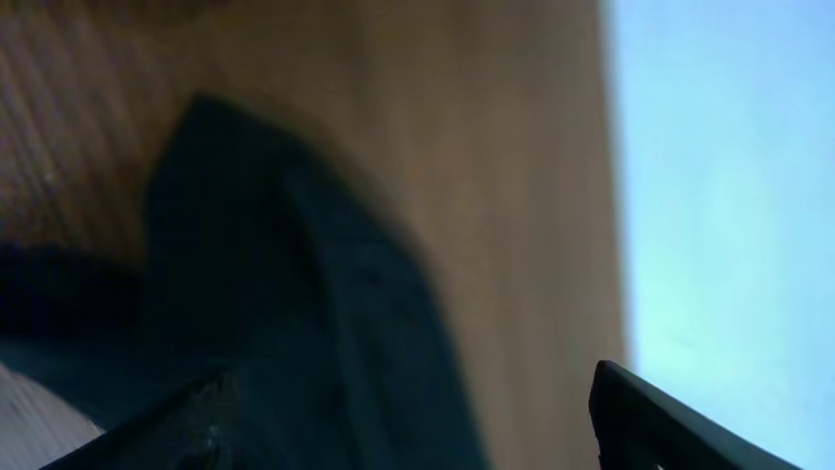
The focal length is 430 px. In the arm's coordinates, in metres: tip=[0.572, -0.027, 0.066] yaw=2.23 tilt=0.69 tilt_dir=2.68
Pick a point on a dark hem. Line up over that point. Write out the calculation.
Dark hem: pixel (262, 263)
Going straight down, the gripper lands at: (297, 302)
Error right in the image ≈ -0.011 m
Error up in the image ≈ 0.016 m
Image right, in the arm's axes = (cos(yaw), sin(yaw)) = (cos(2.23), sin(2.23)) = (-0.612, 0.790)
Image up, in the arm's axes = (-sin(yaw), cos(yaw)) = (-0.790, -0.612)
Move = error right × image right + error up × image up = -0.011 × (-0.612, 0.790) + 0.016 × (-0.790, -0.612) = (-0.006, -0.018) m
New position = tip + move = (0.572, -0.027) + (-0.006, -0.018) = (0.566, -0.045) m
Distance to move = √((-0.006)² + (-0.018)²) = 0.019 m
Lined up already (within 0.02 m)? 0.019 < 0.02, so yes
